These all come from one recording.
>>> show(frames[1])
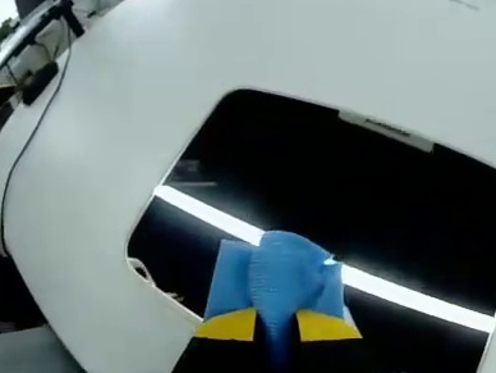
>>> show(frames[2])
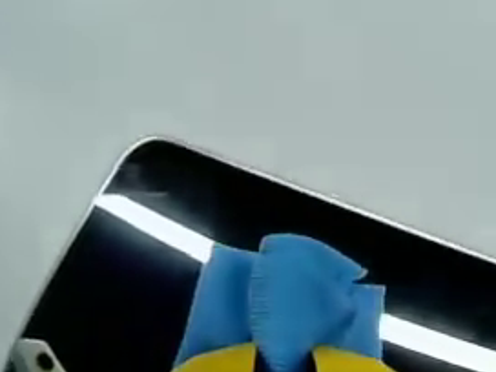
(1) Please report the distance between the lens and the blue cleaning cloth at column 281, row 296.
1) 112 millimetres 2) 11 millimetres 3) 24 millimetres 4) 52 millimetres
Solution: 1
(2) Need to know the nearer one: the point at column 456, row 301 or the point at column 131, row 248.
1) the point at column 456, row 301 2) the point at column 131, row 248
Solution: 1
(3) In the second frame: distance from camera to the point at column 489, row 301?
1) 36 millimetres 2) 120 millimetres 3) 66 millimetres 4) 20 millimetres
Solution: 2
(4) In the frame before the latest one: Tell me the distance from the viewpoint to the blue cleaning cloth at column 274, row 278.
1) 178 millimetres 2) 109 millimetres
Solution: 2
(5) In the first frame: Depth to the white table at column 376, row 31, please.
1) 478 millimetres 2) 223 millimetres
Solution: 2
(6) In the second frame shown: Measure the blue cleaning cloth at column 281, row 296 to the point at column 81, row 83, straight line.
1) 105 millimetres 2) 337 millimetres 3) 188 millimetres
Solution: 3
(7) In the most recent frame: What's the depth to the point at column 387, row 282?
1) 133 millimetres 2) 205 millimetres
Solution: 1
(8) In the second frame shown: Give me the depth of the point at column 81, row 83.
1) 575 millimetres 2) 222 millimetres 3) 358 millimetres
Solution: 2
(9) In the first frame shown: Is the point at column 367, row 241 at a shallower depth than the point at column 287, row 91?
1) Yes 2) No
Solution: 1
